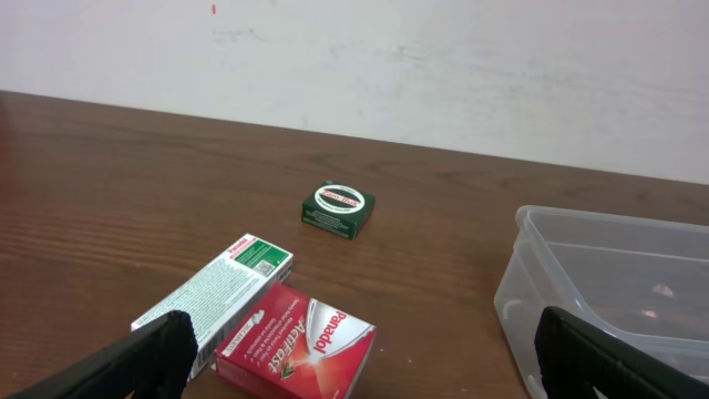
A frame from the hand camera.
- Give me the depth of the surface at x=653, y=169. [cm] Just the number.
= 64.3
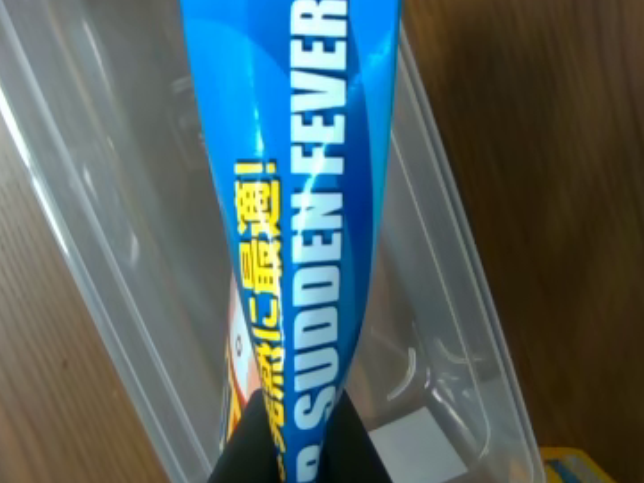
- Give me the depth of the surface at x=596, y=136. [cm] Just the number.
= 31.9
